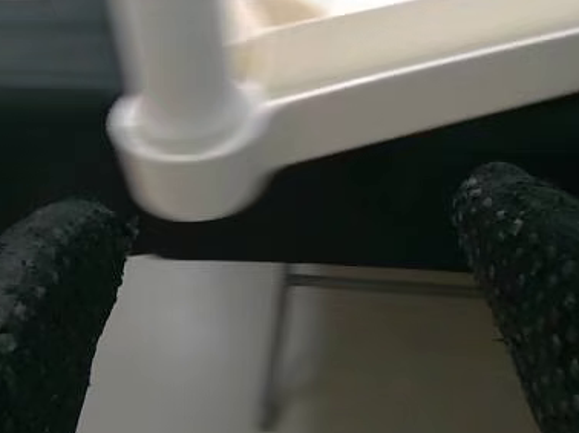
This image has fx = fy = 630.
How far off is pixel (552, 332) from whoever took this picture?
Along the camera's viewing axis, pixel (552, 332) is 7.8 centimeters out.
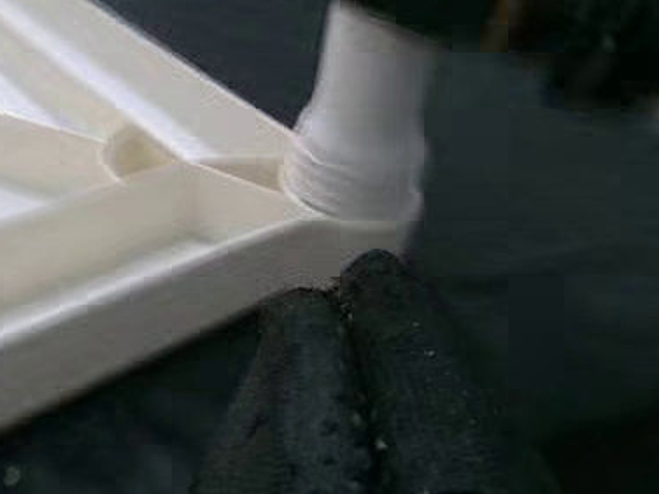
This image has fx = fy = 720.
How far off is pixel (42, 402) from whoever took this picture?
Along the camera's viewing axis, pixel (42, 402) is 17.5 centimeters out.
